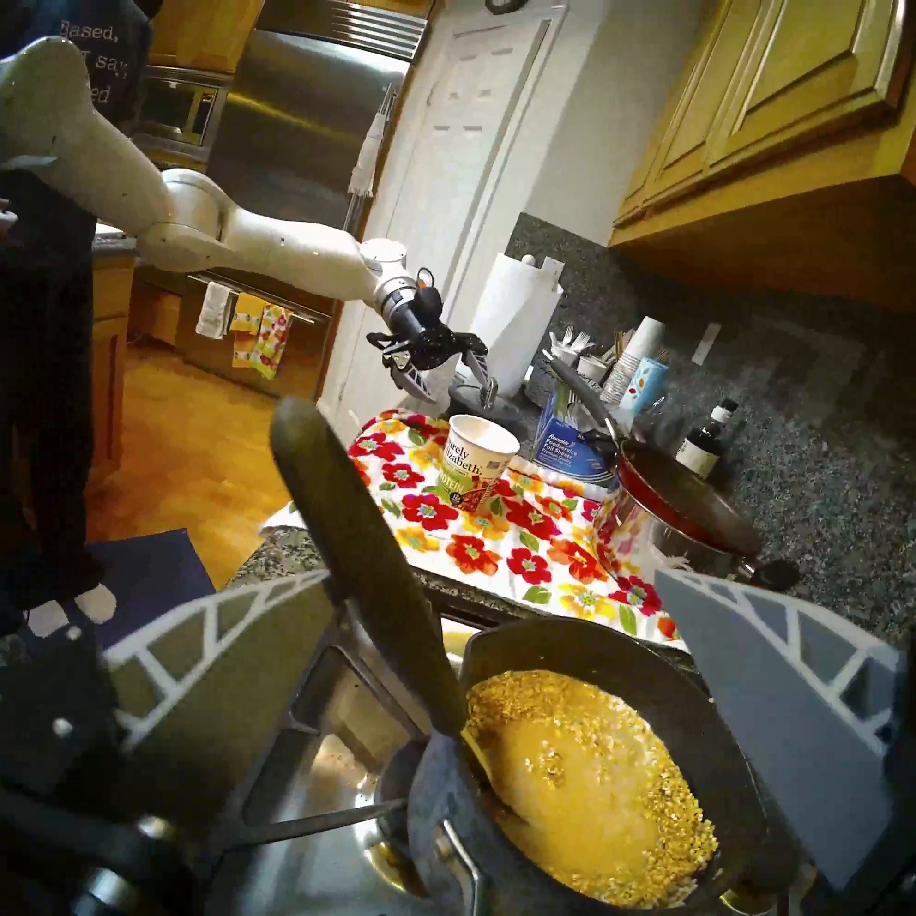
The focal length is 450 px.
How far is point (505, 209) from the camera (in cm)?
151.6
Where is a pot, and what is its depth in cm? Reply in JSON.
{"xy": [667, 520], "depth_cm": 47.5}
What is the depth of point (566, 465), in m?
0.724
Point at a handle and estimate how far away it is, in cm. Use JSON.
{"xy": [450, 850], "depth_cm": 14.6}
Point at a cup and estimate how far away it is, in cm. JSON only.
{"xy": [479, 449], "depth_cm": 50.9}
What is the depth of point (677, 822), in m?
0.191
